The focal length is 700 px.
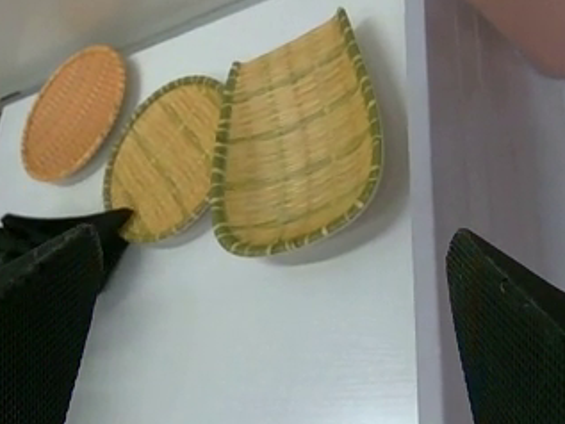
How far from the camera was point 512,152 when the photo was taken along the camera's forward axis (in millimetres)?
467

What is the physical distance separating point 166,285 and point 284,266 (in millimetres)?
133

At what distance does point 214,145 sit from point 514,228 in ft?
0.936

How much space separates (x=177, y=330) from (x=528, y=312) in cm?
54.8

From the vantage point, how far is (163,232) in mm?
650

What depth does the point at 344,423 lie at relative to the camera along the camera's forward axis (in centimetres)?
49.7

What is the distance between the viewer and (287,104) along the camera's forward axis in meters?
0.620

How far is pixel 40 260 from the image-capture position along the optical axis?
0.122m

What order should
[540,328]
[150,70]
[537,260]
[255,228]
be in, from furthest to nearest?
[150,70], [255,228], [537,260], [540,328]

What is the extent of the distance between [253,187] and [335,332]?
15.2 cm

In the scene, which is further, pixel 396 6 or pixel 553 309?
pixel 396 6

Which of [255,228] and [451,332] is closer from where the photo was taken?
[451,332]

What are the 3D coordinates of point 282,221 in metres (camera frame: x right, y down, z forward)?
(0.000, 0.007, 0.576)

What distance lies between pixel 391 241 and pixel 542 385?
43.4 cm

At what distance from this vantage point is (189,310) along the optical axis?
2.043 feet

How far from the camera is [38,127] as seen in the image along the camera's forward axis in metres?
0.867

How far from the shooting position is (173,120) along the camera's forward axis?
2.353 ft

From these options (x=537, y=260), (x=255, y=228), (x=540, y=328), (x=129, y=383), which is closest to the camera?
(x=540, y=328)

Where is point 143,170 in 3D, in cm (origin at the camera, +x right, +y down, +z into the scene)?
(-14.1, -4.3, 71.5)

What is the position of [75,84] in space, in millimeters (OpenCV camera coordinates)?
(-253, -156, 850)

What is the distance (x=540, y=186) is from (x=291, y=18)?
32.1 centimetres

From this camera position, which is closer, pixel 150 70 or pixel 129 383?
pixel 129 383

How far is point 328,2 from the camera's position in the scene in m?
0.653
